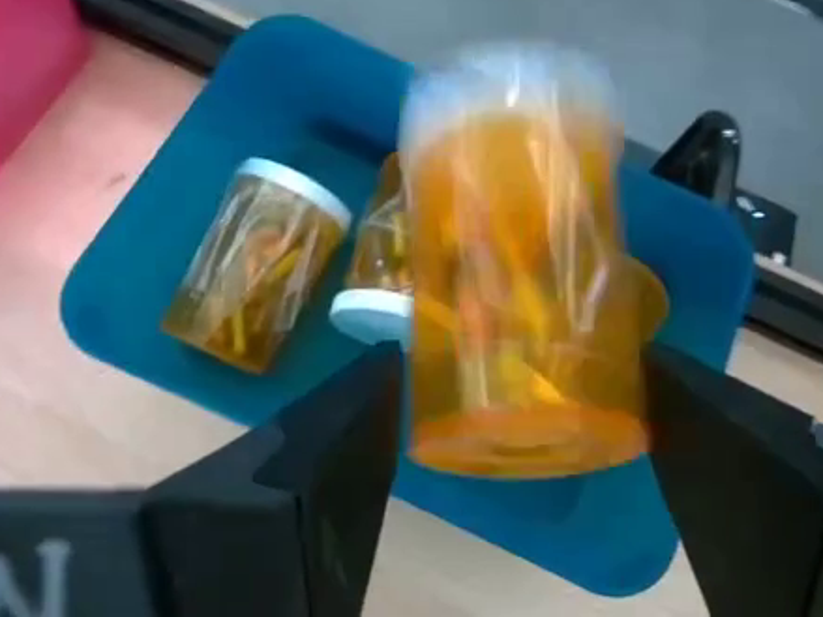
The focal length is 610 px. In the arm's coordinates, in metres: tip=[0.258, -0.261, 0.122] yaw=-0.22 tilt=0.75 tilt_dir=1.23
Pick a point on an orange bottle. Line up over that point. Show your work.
Orange bottle: at (520, 270)
Spot straight below the gripper: (517, 384)
Gap right in the picture ≈ -0.004 m
Gap up in the picture ≈ 0.013 m
Picture right, in the arm's axes = (cos(yaw), sin(yaw)) = (cos(-0.22), sin(-0.22)) = (0.976, -0.218)
Picture up, in the arm's axes = (-sin(yaw), cos(yaw)) = (0.218, 0.976)
Move = gap right * picture right + gap up * picture up = -0.004 * (0.976, -0.218) + 0.013 * (0.218, 0.976) = (-0.001, 0.014) m
Target = tip + move = (0.258, -0.261) + (-0.001, 0.014) = (0.257, -0.247) m
Distance to move = sqrt((-0.001)^2 + 0.014^2) = 0.014 m
Lined up before the move (within 0.02 m)? 0.014 < 0.02, so yes
